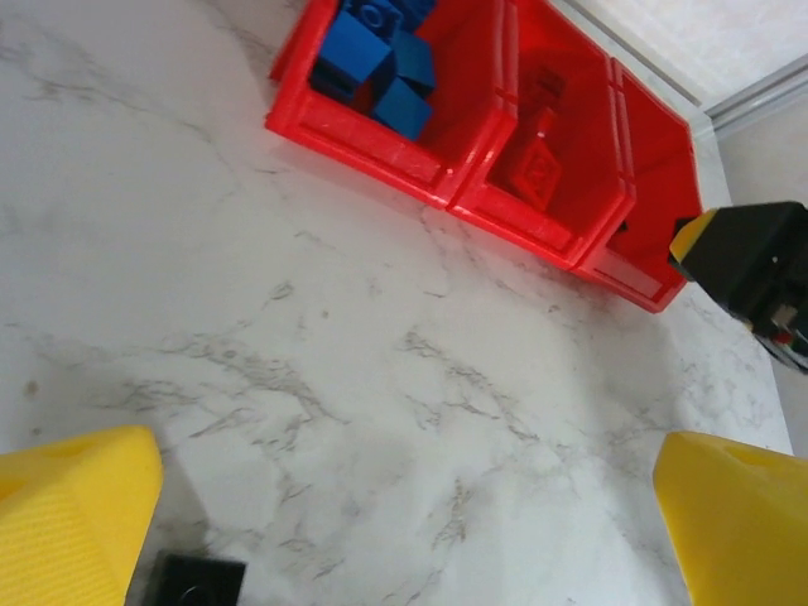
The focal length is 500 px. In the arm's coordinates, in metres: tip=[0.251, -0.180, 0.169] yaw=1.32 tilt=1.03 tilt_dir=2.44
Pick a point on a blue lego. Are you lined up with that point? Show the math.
Blue lego: at (399, 110)
Going straight down, the gripper lands at: (194, 470)
Gap right in the picture ≈ 0.078 m
Gap up in the picture ≈ 0.214 m
Picture right, in the arm's axes = (cos(yaw), sin(yaw)) = (cos(1.32), sin(1.32)) = (0.248, 0.969)
Picture up, in the arm's axes = (-sin(yaw), cos(yaw)) = (-0.969, 0.248)
Move = gap right × picture right + gap up × picture up = 0.078 × (0.248, 0.969) + 0.214 × (-0.969, 0.248) = (-0.188, 0.129) m
Goal = tip + move = (0.251, -0.180) + (-0.188, 0.129) = (0.063, -0.051) m
Distance to move = √((-0.188)² + 0.129²) = 0.228 m
Lined up (within 0.02 m)? 0.228 ≥ 0.02, so no
